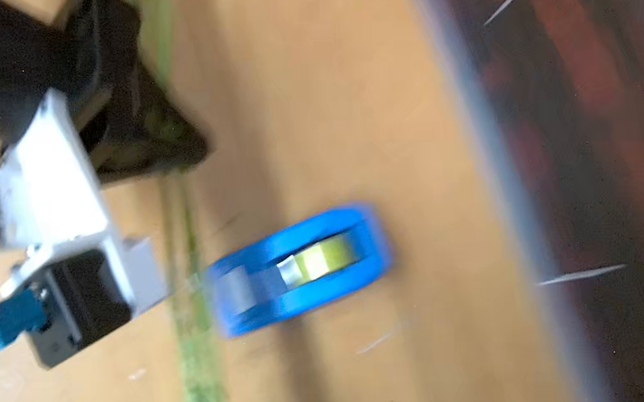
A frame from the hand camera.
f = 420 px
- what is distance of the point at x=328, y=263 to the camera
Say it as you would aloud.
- twenty-seven centimetres
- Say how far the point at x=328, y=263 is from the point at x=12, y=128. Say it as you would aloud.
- nineteen centimetres
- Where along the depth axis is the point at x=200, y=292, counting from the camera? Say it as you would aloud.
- twenty-nine centimetres
